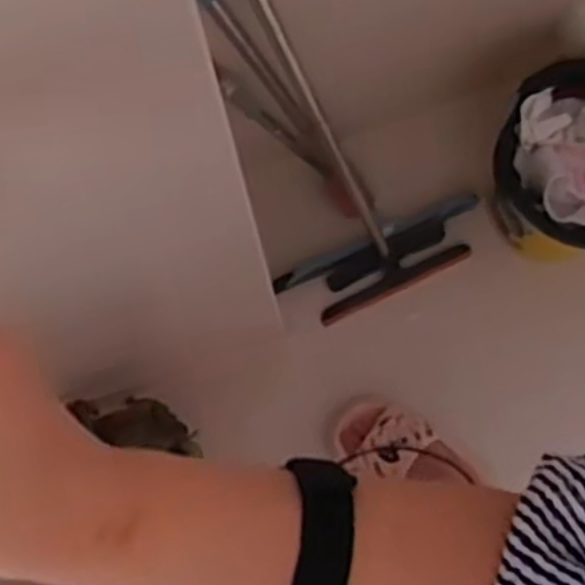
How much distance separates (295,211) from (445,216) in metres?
0.270

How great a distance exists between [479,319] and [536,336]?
10.4 cm

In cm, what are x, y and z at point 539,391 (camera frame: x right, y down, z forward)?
(41.2, 16.4, 147.1)

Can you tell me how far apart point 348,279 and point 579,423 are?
1.451 ft

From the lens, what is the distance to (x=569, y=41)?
4.374 ft

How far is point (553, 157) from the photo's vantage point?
50.28 inches

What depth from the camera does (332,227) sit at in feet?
4.637

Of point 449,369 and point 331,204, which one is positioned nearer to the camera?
point 331,204

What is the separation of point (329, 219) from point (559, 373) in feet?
1.492

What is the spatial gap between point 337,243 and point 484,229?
0.825 ft

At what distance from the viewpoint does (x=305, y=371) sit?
1556 mm

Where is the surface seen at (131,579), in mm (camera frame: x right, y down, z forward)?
(-59, 105, 343)

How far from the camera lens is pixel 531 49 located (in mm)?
1364

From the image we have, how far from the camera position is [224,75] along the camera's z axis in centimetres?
104.4

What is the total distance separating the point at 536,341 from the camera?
144.9 centimetres

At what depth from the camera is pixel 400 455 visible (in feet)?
4.374

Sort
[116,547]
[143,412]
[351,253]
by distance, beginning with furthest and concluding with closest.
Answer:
[351,253] > [143,412] > [116,547]

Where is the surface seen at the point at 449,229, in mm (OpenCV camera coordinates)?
(270, -107, 1497)

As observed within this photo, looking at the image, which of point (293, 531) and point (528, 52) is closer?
point (293, 531)

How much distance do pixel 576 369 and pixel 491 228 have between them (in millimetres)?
266

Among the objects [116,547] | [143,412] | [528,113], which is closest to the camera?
[116,547]

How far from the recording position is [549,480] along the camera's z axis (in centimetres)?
35.1

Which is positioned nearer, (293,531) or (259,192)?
(293,531)
